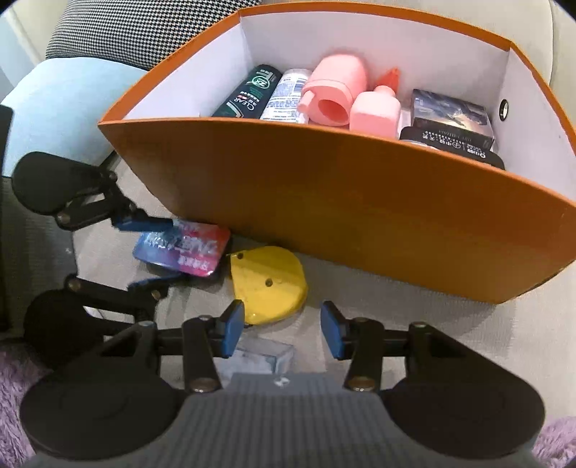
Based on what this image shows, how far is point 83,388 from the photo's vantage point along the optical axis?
0.044 meters

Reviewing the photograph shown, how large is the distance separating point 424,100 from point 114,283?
344 millimetres

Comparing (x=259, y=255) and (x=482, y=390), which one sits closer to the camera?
(x=482, y=390)

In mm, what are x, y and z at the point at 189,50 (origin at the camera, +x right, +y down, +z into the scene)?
(-92, -178, 186)

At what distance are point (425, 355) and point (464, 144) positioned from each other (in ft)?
0.624

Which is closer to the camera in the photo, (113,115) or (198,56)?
(113,115)

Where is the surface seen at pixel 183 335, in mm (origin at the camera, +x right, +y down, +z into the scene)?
(-35, 30, 80)

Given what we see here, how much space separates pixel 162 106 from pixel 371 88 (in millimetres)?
208

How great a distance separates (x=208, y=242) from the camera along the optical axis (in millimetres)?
202

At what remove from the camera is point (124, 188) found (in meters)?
0.283

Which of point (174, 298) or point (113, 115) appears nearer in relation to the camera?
point (113, 115)

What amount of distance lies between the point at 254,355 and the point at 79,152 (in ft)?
1.143

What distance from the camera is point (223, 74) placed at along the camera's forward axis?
238mm

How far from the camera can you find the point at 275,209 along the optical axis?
149 mm

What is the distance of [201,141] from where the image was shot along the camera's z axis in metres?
0.116

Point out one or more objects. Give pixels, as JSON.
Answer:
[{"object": "sofa cushion", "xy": [420, 303]}]

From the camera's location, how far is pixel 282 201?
5.48 inches

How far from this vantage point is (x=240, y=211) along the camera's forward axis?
0.168 meters
